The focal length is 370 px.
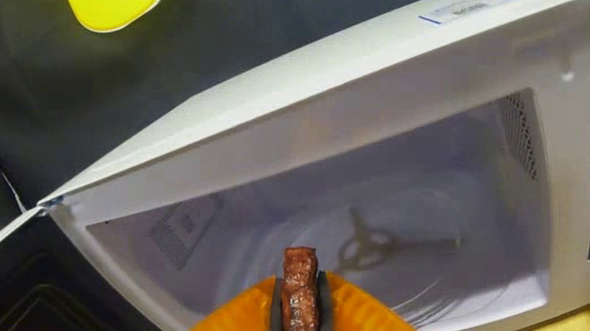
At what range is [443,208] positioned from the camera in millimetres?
312

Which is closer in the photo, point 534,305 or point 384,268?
point 534,305

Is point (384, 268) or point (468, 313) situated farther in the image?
point (384, 268)

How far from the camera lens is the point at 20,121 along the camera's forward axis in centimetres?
66.0

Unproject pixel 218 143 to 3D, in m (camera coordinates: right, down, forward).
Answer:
(-0.029, -0.009, 0.137)

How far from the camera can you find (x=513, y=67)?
103 millimetres

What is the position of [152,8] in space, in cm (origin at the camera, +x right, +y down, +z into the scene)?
(-24.8, -30.5, 54.4)

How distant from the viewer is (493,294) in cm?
20.8

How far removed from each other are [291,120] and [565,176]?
0.391 ft

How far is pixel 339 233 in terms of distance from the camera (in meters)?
0.352

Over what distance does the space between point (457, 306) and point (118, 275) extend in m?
0.233

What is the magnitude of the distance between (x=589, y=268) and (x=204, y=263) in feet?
1.001

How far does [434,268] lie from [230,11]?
1.658 ft

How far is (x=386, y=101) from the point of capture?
0.115 metres

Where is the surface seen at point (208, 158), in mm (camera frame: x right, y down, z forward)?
(-34, -3, 142)

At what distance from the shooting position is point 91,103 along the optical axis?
0.634m

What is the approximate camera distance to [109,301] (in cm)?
22.0

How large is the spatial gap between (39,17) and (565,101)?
2.789ft

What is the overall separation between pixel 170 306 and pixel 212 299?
54mm

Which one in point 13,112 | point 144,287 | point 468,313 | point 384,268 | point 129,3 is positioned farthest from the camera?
point 13,112

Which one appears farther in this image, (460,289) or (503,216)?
(503,216)

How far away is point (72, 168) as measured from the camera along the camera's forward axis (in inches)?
27.42

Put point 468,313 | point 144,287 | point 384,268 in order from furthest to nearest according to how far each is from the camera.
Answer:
1. point 384,268
2. point 144,287
3. point 468,313
